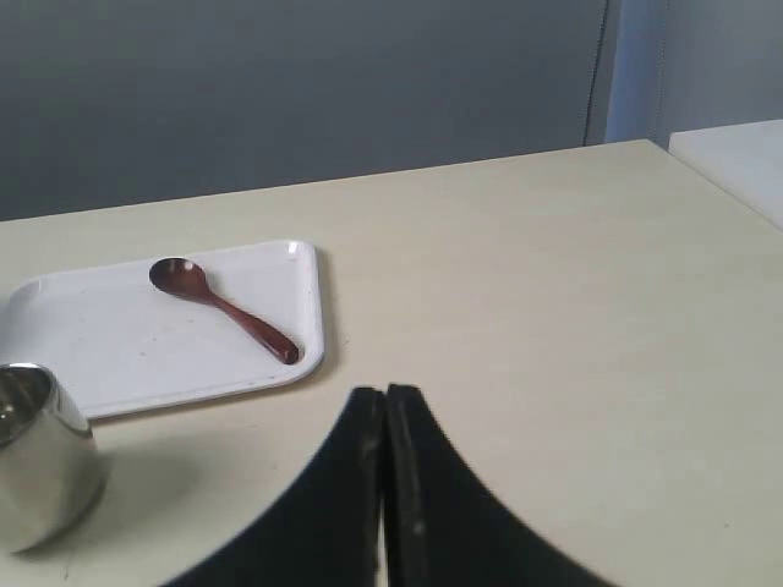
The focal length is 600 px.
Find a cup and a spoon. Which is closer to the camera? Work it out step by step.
Cup: pixel (38, 451), depth ≈ 28.5 cm
Spoon: pixel (224, 311), depth ≈ 46.7 cm
Compare the depths: 28.5 < 46.7
Closer: cup
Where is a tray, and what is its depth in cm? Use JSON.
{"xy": [97, 343], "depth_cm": 45.1}
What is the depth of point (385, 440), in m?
0.093
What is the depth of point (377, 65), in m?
0.876
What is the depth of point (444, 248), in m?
0.527
